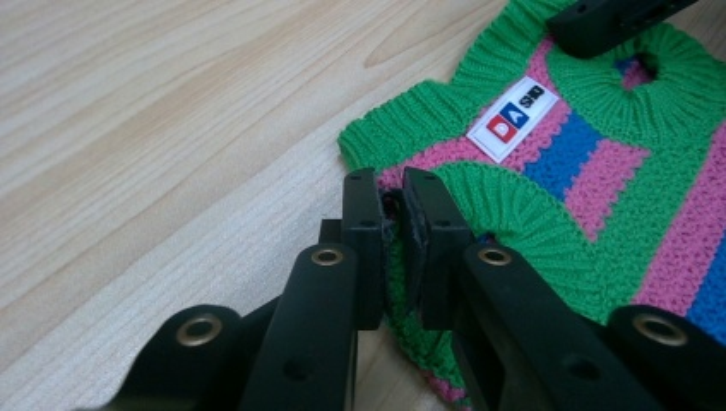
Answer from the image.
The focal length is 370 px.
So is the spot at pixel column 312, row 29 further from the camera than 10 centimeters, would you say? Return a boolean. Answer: True
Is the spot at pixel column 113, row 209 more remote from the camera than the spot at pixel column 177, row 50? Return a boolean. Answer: False
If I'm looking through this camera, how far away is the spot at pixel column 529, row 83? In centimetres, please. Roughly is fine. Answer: Roughly 13 centimeters
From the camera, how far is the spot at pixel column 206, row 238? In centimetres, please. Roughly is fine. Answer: Roughly 11 centimeters
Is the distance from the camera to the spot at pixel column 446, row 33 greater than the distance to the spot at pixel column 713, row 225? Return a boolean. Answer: True
